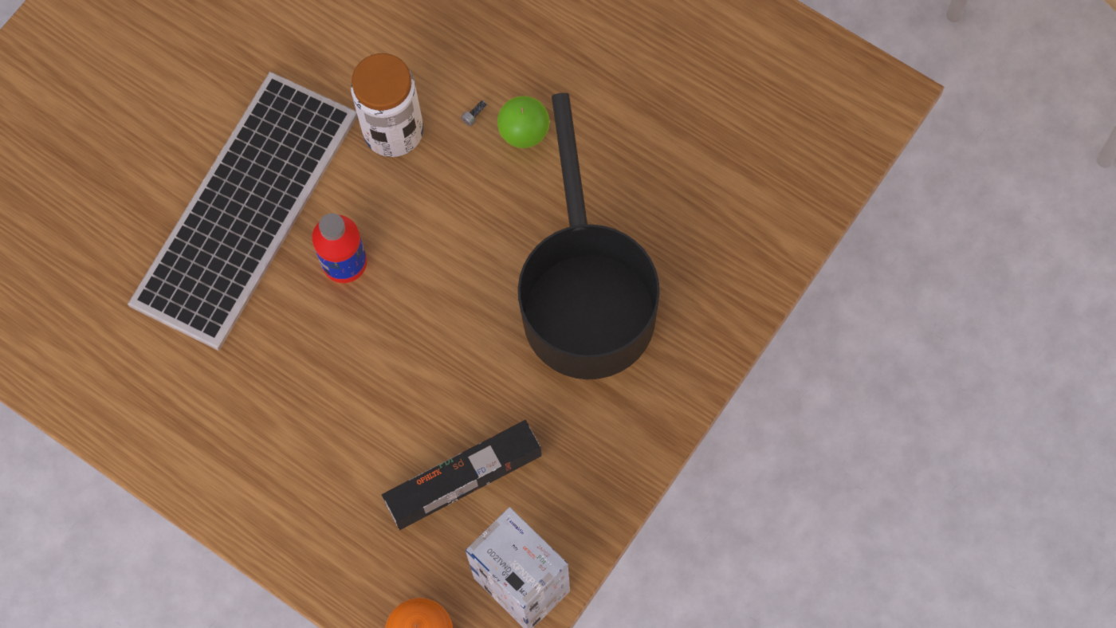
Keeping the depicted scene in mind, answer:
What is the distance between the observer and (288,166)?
250.7 centimetres

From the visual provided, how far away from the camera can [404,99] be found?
2398 mm

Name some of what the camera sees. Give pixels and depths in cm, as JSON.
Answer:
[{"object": "bottle", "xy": [339, 248], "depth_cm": 238.1}, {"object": "pot", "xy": [586, 284], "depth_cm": 245.9}]

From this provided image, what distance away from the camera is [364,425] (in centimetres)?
240.9

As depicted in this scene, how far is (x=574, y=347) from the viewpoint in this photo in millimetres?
2433

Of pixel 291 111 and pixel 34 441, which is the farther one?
pixel 34 441

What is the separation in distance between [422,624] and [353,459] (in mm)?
246

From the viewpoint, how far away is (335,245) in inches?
93.62

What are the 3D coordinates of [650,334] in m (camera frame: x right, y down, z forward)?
(0.112, 0.025, 2.397)

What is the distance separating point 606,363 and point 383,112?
1.338ft

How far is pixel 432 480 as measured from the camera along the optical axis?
7.673ft

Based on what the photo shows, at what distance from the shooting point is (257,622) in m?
3.249

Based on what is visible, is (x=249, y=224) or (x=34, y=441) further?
(x=34, y=441)

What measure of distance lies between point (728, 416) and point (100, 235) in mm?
1245

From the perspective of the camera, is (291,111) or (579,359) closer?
(579,359)

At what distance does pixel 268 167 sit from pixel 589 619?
1087 millimetres

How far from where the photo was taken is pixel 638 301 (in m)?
2.450

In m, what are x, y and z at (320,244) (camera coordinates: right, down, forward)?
(-0.286, -0.084, 2.384)
